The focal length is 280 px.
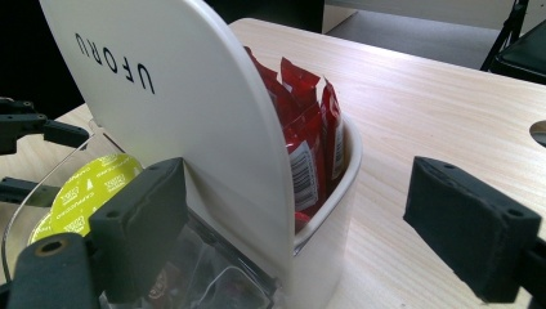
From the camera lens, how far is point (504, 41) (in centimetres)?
83.6

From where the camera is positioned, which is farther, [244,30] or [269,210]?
[244,30]

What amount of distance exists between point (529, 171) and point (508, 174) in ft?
0.060

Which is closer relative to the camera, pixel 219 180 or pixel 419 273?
pixel 219 180

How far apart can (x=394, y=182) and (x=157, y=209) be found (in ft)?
0.796

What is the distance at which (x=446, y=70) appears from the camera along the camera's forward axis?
1.228 feet

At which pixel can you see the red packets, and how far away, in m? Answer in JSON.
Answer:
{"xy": [307, 138], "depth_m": 0.107}

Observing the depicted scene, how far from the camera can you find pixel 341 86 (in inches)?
15.03

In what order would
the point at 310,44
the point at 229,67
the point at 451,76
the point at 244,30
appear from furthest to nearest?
1. the point at 244,30
2. the point at 310,44
3. the point at 451,76
4. the point at 229,67

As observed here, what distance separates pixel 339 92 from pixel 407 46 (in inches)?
62.41

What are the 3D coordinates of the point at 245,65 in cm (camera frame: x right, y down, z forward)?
(-0.6, -1.9, 5.9)

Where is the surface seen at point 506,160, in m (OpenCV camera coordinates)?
(0.221, 0.006, 0.262)

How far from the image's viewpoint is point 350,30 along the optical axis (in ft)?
6.346

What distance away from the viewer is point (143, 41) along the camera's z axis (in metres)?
0.066

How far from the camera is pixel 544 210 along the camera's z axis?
22.5cm

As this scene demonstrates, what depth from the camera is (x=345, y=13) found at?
6.888ft

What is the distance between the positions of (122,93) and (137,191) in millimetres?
41

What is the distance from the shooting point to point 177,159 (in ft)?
0.276
